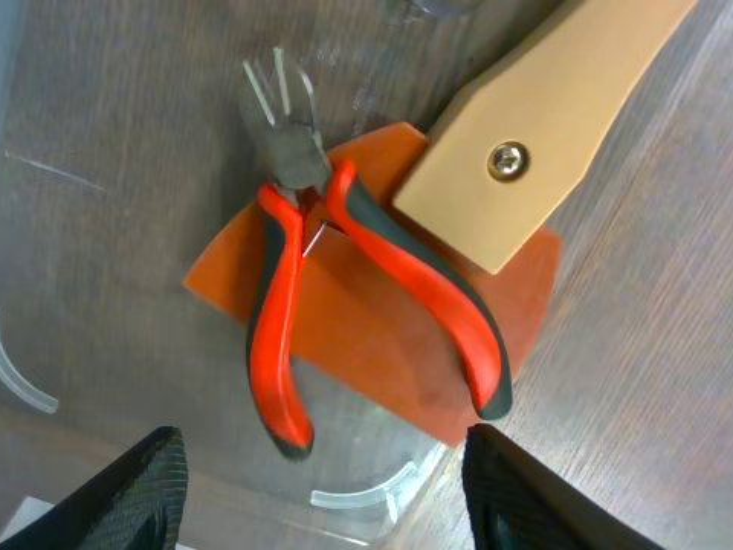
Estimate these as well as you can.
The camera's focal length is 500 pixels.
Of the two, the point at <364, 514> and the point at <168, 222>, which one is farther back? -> The point at <364, 514>
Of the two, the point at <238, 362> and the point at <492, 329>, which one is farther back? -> The point at <238, 362>
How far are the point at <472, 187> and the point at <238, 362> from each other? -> Approximately 8.9 centimeters
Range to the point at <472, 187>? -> Approximately 12.2 centimeters
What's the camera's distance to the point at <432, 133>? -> Approximately 12.3 centimeters
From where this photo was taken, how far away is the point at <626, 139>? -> Approximately 14.2 centimeters
